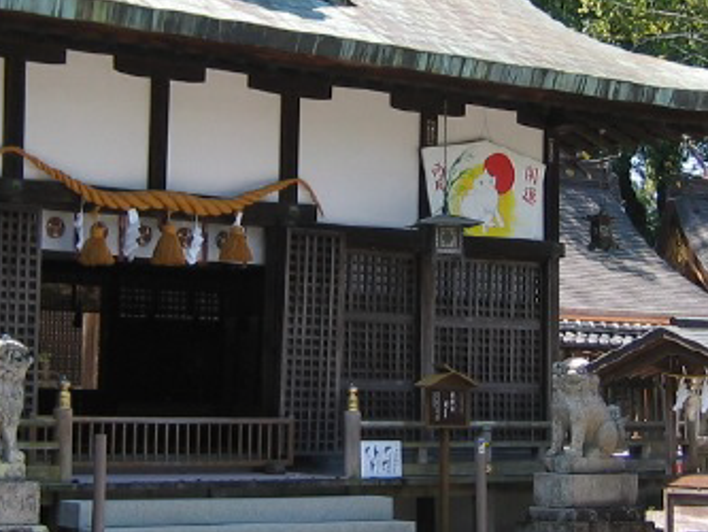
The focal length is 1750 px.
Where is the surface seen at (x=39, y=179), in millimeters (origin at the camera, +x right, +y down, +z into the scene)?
(-2606, -716, 14558)

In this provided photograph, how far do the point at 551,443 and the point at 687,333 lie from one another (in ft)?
5.04

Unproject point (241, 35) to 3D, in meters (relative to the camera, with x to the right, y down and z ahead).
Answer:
(-0.91, -1.87, 14.14)

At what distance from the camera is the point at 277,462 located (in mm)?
15450

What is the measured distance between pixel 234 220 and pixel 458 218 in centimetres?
214

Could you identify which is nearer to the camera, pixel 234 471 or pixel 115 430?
pixel 234 471

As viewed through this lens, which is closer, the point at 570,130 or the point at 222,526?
the point at 222,526

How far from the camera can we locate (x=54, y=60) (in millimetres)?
14549

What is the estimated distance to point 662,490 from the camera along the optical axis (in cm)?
1739

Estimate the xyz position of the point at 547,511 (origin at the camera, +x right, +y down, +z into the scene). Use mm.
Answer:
(1634, 2067, 14906)

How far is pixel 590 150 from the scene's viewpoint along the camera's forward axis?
20.4 metres

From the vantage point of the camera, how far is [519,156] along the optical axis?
1756 centimetres

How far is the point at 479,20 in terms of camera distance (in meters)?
17.5

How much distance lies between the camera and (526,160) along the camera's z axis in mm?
17638

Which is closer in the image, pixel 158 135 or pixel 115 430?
pixel 158 135

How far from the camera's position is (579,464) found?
1484cm

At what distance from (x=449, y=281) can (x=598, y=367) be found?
223 cm

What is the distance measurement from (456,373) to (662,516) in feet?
9.10

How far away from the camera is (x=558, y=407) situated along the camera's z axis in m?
15.0

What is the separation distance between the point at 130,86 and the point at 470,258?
3976 millimetres

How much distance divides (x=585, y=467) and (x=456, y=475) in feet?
5.36
